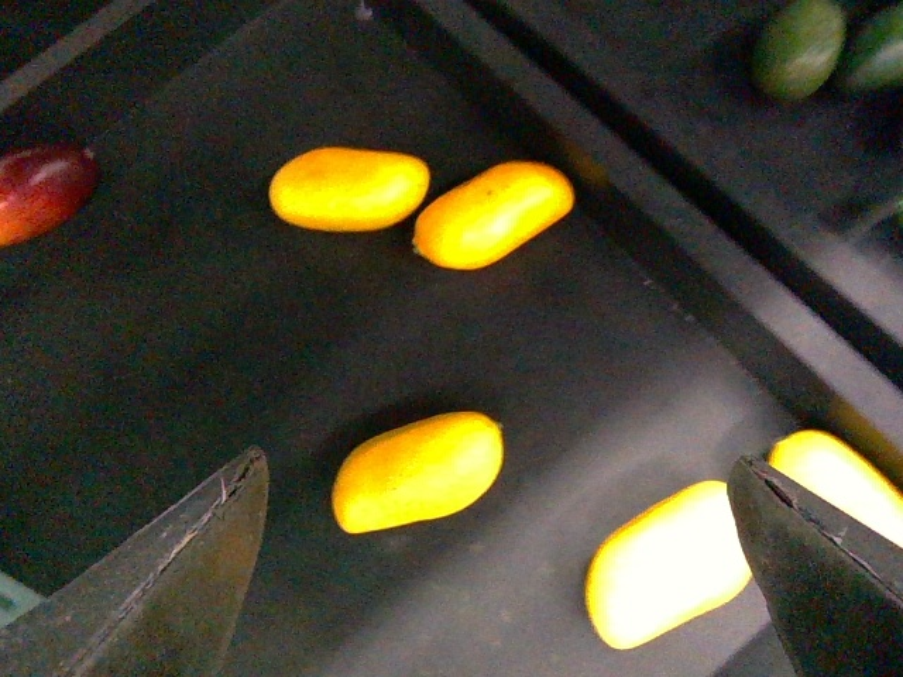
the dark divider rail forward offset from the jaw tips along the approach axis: 25.9 cm.
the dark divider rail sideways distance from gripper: 13.2 cm to the right.
